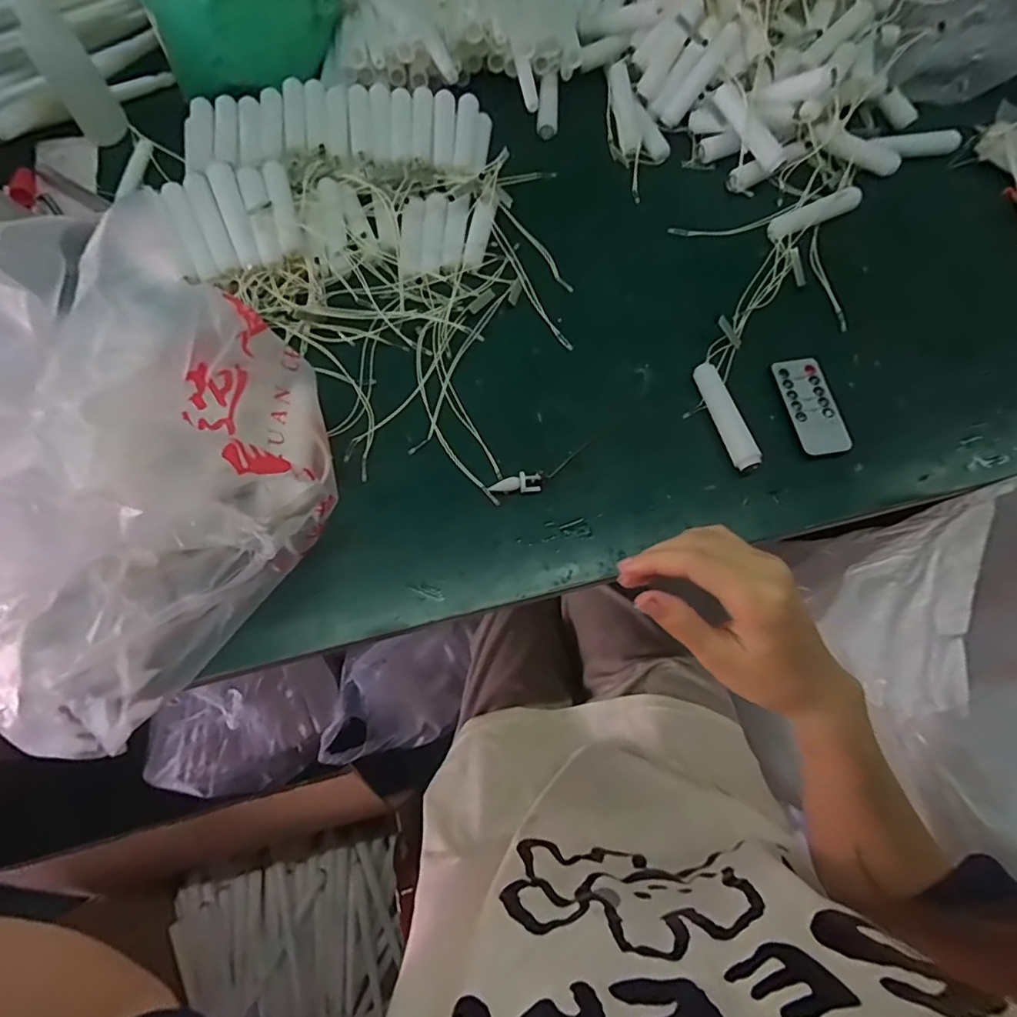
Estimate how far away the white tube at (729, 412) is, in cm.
41.3
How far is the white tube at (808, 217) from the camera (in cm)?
48.5
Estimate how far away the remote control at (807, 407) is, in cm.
42.2
